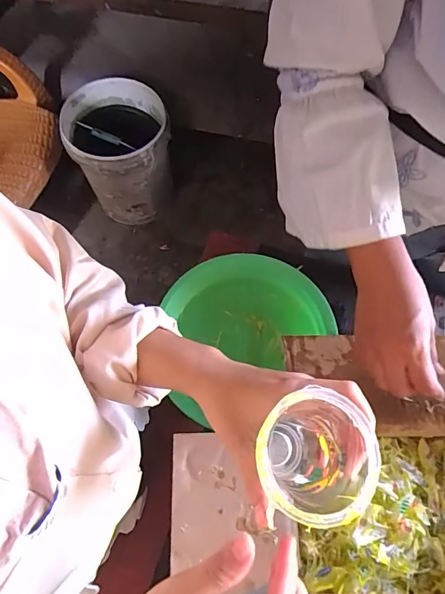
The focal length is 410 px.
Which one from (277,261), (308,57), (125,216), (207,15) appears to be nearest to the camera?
(308,57)

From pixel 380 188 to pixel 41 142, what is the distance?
3.589 ft

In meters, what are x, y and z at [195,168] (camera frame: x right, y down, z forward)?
(-0.097, -0.470, 1.491)

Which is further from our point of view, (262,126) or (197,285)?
(262,126)

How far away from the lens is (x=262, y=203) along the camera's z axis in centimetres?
148.0

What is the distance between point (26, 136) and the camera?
46.93 inches

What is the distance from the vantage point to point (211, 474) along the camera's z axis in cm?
41.9

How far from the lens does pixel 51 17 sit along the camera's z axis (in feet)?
4.554

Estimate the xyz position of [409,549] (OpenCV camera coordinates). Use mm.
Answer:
(209, 281, 456)

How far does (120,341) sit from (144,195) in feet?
3.412

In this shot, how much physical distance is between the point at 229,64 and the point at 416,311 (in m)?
1.034

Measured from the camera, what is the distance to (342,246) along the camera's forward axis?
411mm

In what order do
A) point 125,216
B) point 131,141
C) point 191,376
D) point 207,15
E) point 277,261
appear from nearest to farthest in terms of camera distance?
point 191,376, point 277,261, point 207,15, point 131,141, point 125,216

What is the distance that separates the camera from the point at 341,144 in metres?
0.381

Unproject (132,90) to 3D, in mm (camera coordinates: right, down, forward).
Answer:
(-264, -604, 1195)

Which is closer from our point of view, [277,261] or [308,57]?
[308,57]

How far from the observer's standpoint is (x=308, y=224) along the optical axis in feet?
1.460

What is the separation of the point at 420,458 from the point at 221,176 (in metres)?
1.189

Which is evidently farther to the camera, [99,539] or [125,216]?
[125,216]

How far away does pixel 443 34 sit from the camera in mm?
337

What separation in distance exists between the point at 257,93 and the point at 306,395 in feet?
3.561

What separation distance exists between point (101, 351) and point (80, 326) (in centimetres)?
3.5

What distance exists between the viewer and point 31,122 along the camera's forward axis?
1.199 metres
